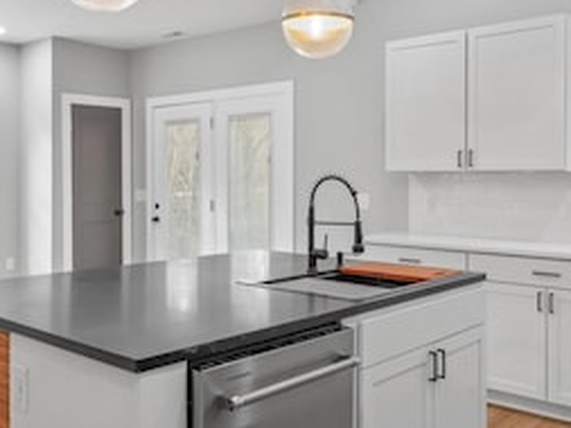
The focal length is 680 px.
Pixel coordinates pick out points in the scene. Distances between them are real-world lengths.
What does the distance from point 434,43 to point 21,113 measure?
14.6 feet

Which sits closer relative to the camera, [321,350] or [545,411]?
[321,350]

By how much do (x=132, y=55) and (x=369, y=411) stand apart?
19.0 feet

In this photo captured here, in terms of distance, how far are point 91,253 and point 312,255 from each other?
4563 millimetres

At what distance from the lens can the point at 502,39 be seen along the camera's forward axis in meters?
4.07

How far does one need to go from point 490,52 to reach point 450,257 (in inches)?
49.8

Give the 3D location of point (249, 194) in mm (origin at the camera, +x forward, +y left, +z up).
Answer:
(6179, 327, 179)

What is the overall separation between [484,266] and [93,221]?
4361 mm

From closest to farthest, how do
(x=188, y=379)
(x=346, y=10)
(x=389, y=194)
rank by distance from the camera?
1. (x=188, y=379)
2. (x=346, y=10)
3. (x=389, y=194)

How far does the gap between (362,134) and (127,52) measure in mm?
3140

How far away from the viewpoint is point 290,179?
19.0 feet

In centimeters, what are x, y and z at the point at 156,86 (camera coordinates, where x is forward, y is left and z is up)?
(691, 131, 130)

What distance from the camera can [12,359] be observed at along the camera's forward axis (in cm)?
186

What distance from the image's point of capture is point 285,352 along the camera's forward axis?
5.98 feet

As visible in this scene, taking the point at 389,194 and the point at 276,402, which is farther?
the point at 389,194

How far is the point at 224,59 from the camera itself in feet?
20.6

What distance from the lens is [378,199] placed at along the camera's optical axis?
5.22 m

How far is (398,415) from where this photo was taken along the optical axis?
91.1 inches

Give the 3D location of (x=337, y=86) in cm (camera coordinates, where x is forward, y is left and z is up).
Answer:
(543, -41, 102)

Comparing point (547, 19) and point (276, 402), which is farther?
point (547, 19)

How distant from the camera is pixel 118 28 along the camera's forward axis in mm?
6150

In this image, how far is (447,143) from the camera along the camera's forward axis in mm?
4339

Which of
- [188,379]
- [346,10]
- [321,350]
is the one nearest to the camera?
[188,379]
